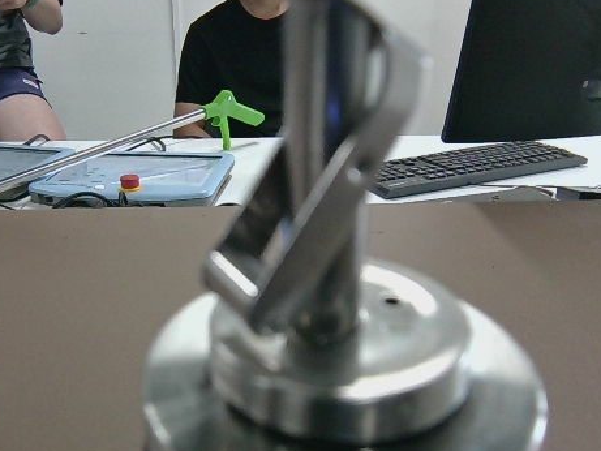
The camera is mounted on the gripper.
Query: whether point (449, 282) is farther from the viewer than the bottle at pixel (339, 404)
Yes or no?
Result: yes
